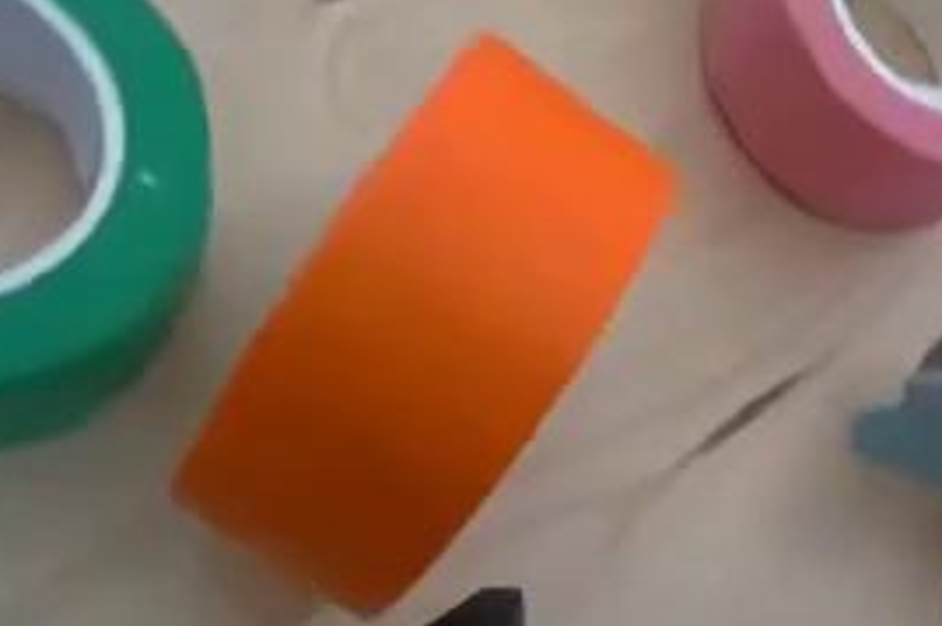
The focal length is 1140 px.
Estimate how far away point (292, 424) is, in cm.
10.0
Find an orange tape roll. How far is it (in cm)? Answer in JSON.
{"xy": [418, 351], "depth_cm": 9.8}
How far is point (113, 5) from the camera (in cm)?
12.7
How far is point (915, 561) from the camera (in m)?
0.18
